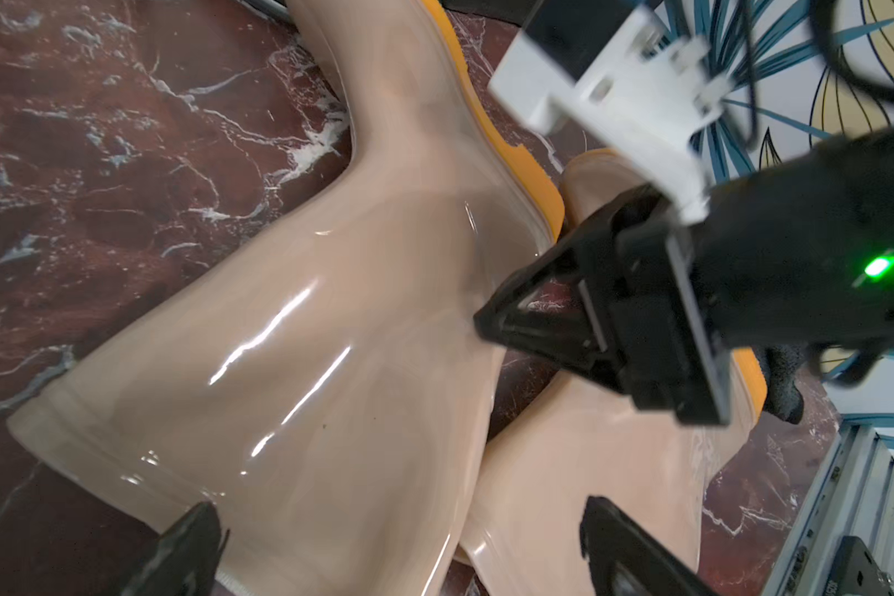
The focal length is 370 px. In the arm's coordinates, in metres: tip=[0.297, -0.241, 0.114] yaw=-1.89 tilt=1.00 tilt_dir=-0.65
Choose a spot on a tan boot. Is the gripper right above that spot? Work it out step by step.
Tan boot: at (581, 446)
Spot straight below the gripper: (311, 505)
Offset right in the image ≈ 0.152 m
Offset up in the image ≈ 0.028 m
Image right, in the arm's axes = (cos(yaw), sin(yaw)) = (cos(-1.89), sin(-1.89)) = (-0.314, -0.949)
Image up, in the arm's axes = (-sin(yaw), cos(yaw)) = (0.949, -0.314)
Move = offset right × image right + offset up × image up = 0.152 × (-0.314, -0.949) + 0.028 × (0.949, -0.314) = (-0.021, -0.153) m
New position = tip + move = (0.297, -0.241) + (-0.021, -0.153) = (0.276, -0.394) m
Distance to move = √((-0.021)² + (-0.153)²) = 0.154 m
Lined up (within 0.02 m)? 0.154 ≥ 0.02, so no
